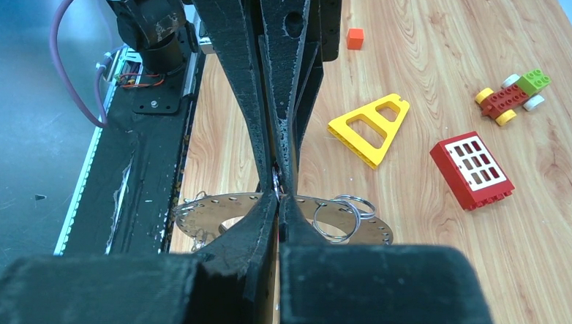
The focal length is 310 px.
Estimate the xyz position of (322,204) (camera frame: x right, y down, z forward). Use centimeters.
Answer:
(1.8, 2.1, 15.7)

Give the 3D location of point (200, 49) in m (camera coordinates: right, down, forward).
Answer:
(-0.150, -0.196, 0.549)

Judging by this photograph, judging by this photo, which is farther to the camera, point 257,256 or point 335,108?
point 335,108

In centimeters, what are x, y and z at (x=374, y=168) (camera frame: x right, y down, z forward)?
(12.9, 1.0, 45.3)

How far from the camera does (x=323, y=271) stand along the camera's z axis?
1.28 inches

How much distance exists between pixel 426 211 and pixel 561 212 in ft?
0.642

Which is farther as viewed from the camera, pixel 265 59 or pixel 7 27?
pixel 7 27

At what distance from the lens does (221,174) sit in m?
0.445

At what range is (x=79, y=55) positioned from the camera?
1.757 feet

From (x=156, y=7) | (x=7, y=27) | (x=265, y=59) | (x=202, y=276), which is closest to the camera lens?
(x=202, y=276)

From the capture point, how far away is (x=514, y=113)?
47.3cm

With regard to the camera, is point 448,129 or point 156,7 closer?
point 156,7

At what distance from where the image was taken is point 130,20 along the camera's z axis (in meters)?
0.400

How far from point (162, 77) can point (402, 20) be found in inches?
18.00

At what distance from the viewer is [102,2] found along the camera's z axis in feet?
1.964

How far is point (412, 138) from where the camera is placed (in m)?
0.480

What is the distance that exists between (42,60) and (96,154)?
22.6cm

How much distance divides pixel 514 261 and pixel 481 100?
0.251 meters

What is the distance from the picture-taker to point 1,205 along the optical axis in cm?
41.4

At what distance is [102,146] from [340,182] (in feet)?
1.136

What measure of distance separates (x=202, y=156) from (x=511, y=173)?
0.457m

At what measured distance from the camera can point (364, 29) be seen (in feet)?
1.928

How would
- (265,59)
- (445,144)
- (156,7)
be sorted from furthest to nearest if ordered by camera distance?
(445,144), (156,7), (265,59)
